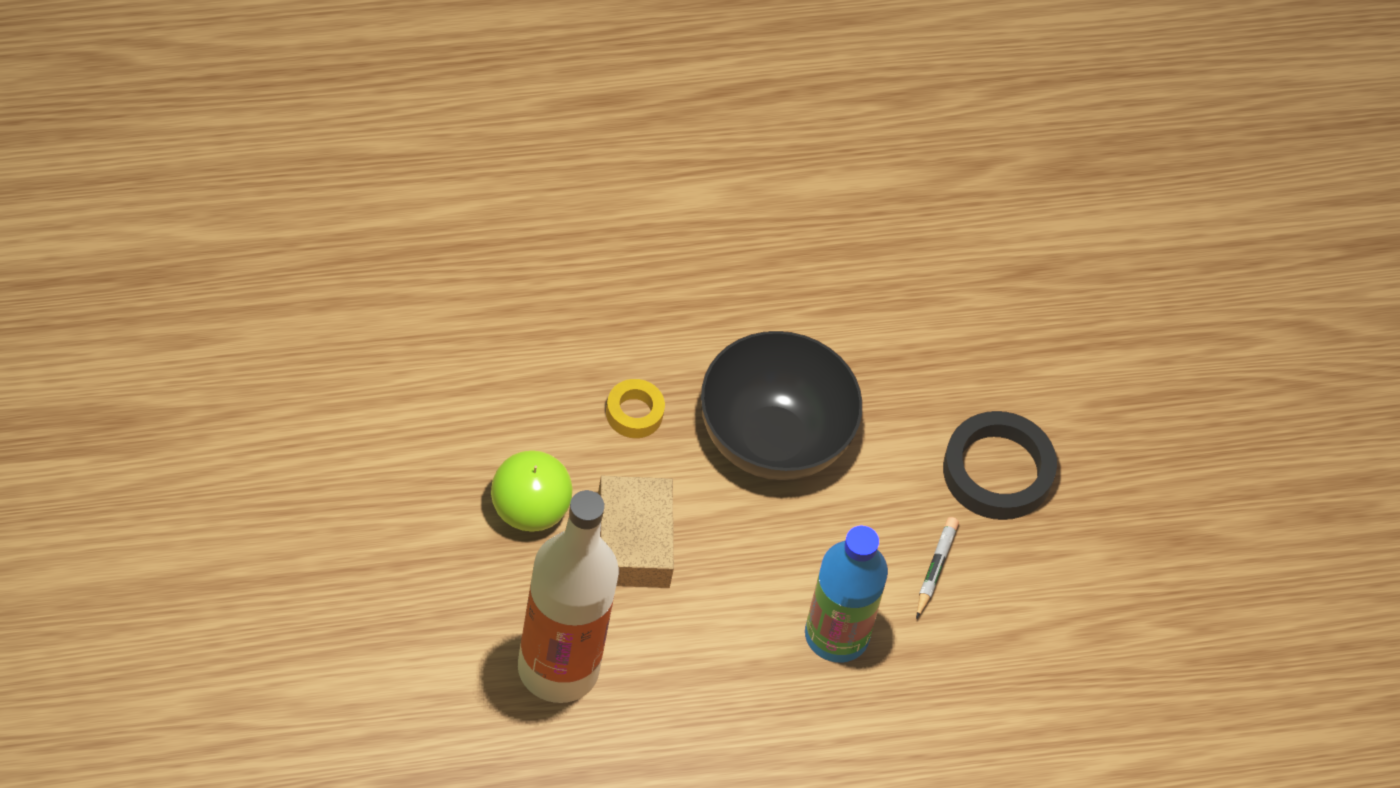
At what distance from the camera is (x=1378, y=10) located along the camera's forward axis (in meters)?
5.296

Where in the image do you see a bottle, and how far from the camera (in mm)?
(847, 597), 4736 mm

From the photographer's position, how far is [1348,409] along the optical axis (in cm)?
504.5

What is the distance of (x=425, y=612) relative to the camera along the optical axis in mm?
4823

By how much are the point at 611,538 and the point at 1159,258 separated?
65.5 cm

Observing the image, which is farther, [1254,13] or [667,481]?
[1254,13]

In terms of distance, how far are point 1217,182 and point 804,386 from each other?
49.9 centimetres

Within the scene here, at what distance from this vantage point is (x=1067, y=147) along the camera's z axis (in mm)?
5168

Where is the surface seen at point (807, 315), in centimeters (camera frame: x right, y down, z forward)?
(10.4, -7.6, 503.5)

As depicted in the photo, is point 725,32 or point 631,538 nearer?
point 631,538

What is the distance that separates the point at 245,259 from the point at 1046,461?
0.790 m

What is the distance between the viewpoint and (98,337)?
4.937m

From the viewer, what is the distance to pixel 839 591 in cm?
473.6

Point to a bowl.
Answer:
(780, 404)

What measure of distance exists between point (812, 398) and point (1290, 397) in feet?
1.542

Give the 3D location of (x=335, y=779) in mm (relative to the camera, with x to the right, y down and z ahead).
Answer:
(-330, 349, 4725)

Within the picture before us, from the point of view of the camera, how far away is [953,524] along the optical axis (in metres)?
4.918

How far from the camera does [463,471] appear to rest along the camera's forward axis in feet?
16.091
